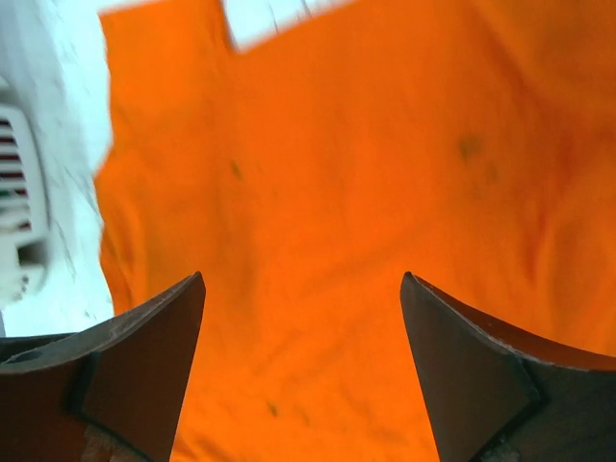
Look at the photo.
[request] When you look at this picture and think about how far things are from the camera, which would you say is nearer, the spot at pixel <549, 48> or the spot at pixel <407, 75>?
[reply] the spot at pixel <549, 48>
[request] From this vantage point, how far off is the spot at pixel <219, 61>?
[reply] 315 millimeters
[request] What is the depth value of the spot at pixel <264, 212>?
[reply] 318 millimeters
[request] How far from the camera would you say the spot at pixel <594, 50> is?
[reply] 191 millimeters
